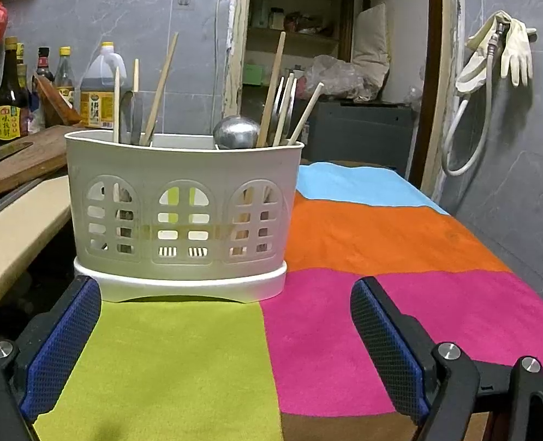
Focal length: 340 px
Prompt: Estimate the distance between the camera and pixel (x=354, y=14). (in cm) Roughly is fine.
Response: 185 centimeters

Prompt: Find the real distance, not the image one, between pixel (x=354, y=14) and pixel (x=121, y=231). (in cm) Roughly is fine.
Response: 221 centimeters

Prompt: camera to pixel (x=235, y=43) distance pls
(in cm) Roughly is fine.
Response: 80 centimeters

Prompt: I'd like the distance from the camera to pixel (x=440, y=265). (in cm) Roughly is fine.
Response: 36 centimeters

Prompt: how much behind pixel (x=273, y=249) is pixel (x=262, y=104)
(in cm) Roughly is fine.
Response: 174 centimeters

Prompt: Can you tell how far pixel (x=212, y=352) is from the camera? (in cm) Roughly is fine.
Response: 21 centimeters

